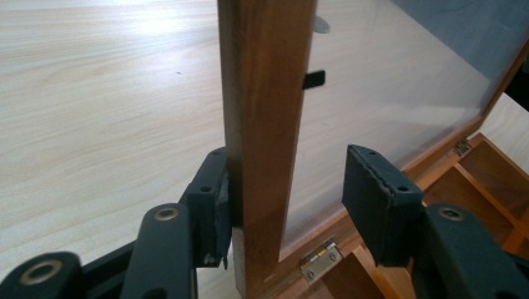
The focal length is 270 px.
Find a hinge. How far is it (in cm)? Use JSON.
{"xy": [320, 258], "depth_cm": 12.4}
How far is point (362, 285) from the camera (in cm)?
14.5
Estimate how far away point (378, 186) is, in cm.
7.4
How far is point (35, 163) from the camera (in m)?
0.174
